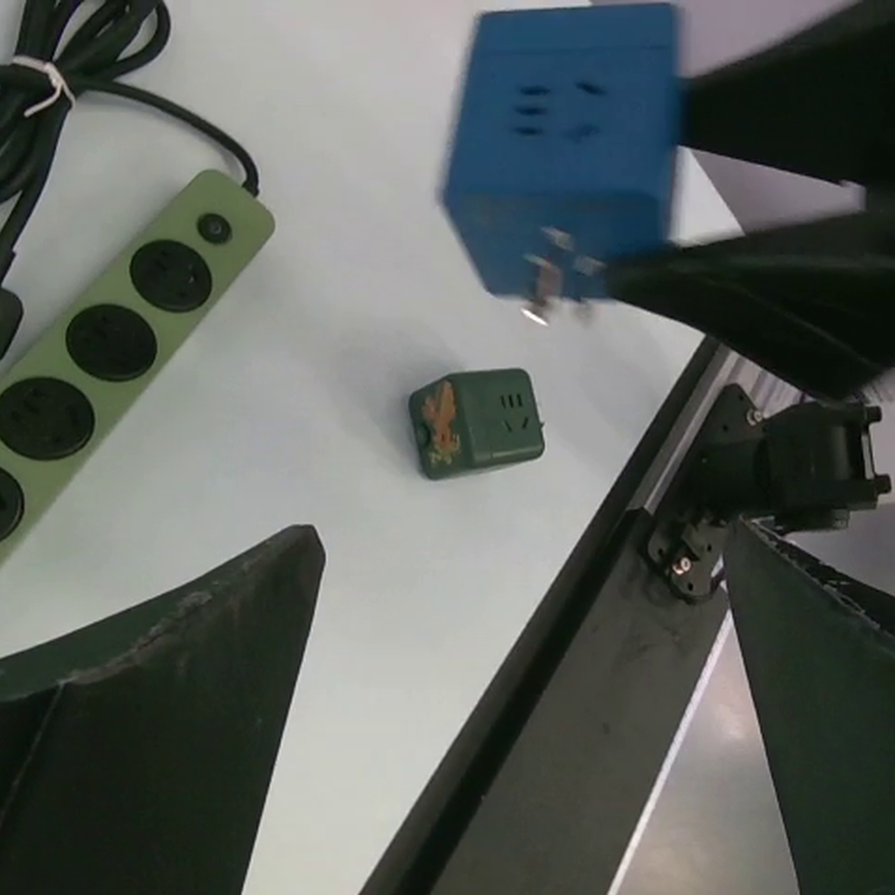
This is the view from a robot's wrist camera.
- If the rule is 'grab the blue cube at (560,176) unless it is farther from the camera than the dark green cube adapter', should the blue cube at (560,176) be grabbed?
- Yes.
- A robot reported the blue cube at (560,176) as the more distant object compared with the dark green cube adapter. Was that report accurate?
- No.
